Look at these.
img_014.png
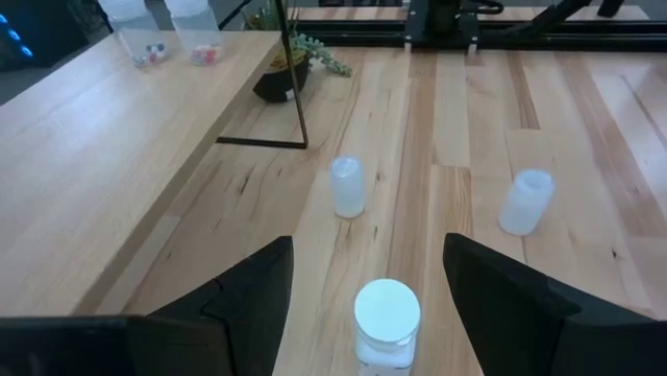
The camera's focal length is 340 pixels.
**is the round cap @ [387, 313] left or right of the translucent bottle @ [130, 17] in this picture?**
right

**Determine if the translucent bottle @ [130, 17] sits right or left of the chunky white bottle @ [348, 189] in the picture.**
left

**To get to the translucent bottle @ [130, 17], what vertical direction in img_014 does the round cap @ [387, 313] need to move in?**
up

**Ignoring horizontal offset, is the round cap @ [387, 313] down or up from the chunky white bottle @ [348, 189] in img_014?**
down

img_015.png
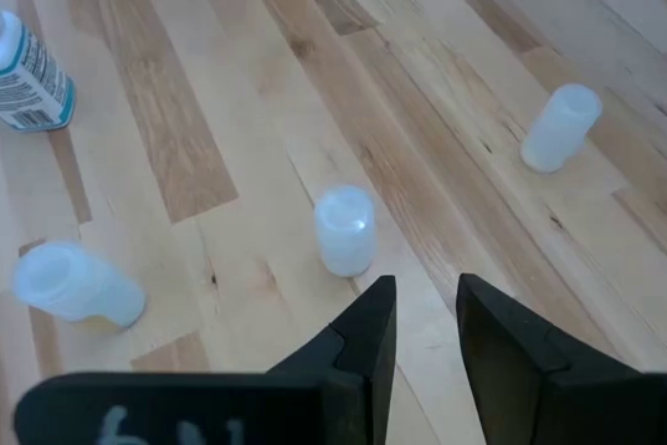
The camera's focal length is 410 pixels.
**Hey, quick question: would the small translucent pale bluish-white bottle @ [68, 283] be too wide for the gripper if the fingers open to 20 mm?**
yes

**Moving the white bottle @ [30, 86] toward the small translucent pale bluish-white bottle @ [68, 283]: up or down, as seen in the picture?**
down

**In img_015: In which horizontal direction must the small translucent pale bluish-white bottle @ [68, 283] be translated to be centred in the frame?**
right

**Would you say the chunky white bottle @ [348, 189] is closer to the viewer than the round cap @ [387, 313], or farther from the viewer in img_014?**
farther

